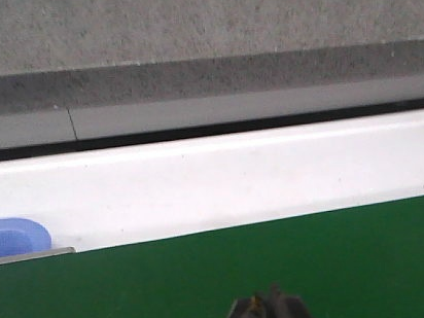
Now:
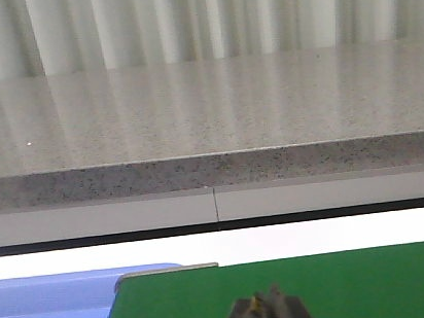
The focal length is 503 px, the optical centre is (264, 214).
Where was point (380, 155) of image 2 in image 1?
[260, 73]
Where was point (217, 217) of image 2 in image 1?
[75, 135]
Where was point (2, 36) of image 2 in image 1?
out of view
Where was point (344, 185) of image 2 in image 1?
[220, 102]
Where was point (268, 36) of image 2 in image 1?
out of view
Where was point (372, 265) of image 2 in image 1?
[243, 249]
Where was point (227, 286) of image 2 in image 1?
[87, 282]
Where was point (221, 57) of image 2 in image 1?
out of view
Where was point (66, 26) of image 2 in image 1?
out of view
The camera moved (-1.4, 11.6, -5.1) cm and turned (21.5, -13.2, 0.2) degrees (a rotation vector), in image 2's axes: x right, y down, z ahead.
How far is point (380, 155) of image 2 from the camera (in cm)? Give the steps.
Same point in image 1: (260, 73)
Lens distortion: small
With the camera's turn undone = (260, 73) rotated by (-21.5, 13.2, -0.2) degrees = (377, 265)
Parallax in y = 265 - 155 = 110 px
Pixels from centre = 265 - 214 = 51 px
Depth = (focal length × move down - pixels from centre × move ahead) / parallax = (503 × 11.6 - 51 × (-5.1)) / 110 = (5834.8 - (-260.1)) / 110 = 6094.9 / 110 = 55.4 cm
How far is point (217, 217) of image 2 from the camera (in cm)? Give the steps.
Same point in image 1: (75, 135)
Lens distortion: small
With the camera's turn undone = (75, 135) rotated by (-21.5, 13.2, -0.2) degrees = (198, 327)
Parallax in y = 327 - 217 = 110 px
Pixels from centre = 327 - 214 = 113 px
Depth = (focal length × move down - pixels from centre × move ahead) / parallax = (503 × 11.6 - 113 × (-5.1)) / 110 = (5834.8 - (-576.3)) / 110 = 6411.1 / 110 = 58.3 cm
